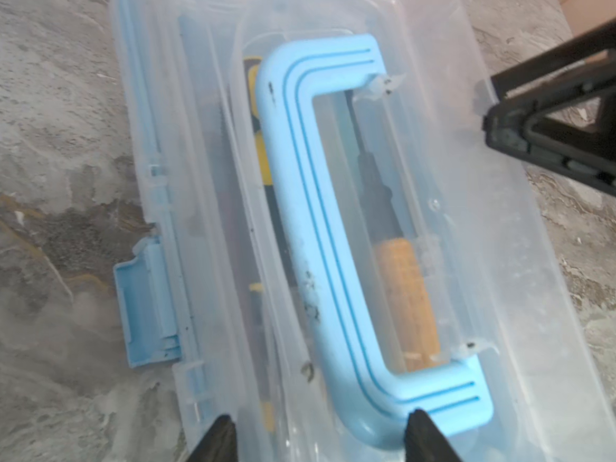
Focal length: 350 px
1. Tell which is farther away: the point at <528, 34> or the point at <35, 223>.
That's the point at <528, 34>.
2. Would you say the point at <80, 445> sits under 300 mm away from the camera? Reply YES or NO.
YES
3. Can you tell how far the point at <88, 280> is from the camera?
It's roughly 187 mm from the lens.
